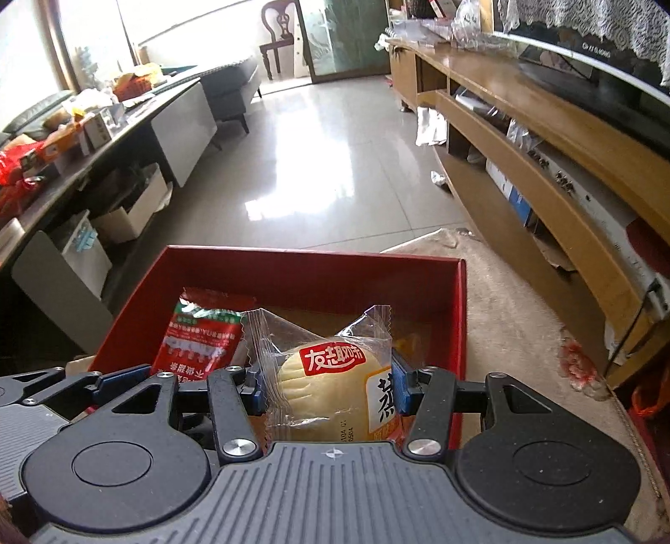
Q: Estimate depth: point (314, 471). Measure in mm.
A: 49
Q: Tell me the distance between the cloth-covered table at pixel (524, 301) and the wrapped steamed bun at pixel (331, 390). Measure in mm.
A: 233
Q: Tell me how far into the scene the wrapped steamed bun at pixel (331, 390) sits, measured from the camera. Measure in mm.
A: 102
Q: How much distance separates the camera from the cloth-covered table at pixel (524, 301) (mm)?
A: 253
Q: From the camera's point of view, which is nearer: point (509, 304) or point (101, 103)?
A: point (509, 304)
